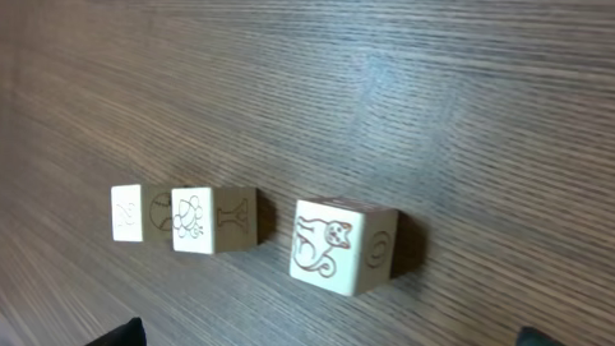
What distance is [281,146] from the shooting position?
20.2cm

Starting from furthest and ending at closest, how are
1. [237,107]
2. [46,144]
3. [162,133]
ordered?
[46,144]
[162,133]
[237,107]

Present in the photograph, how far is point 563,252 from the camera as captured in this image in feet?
0.423

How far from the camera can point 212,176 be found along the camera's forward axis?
0.759 ft

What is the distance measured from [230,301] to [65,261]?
190 millimetres

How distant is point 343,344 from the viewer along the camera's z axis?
17.9 cm

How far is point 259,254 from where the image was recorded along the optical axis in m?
0.209

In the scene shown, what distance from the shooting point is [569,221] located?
12.8 cm

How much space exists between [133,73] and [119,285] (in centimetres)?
14.4

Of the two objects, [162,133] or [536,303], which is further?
[162,133]

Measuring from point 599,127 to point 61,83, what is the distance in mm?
364

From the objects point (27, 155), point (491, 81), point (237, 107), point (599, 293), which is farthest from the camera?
point (27, 155)

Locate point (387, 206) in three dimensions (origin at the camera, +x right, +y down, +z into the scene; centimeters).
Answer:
(3.3, 1.4, 16.7)

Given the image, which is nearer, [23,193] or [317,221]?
[317,221]

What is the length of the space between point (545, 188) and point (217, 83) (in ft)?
0.556

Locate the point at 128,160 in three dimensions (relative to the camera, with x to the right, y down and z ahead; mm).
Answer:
(-119, -8, 282)

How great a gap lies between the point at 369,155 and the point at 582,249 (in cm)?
8.4

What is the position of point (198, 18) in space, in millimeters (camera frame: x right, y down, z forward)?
(-61, -87, 241)

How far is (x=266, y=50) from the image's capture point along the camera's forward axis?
0.687ft

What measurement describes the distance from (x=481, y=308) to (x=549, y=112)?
72 millimetres

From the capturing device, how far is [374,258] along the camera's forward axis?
0.150 meters

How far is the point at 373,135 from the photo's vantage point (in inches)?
6.79

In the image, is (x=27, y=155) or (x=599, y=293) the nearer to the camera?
(x=599, y=293)
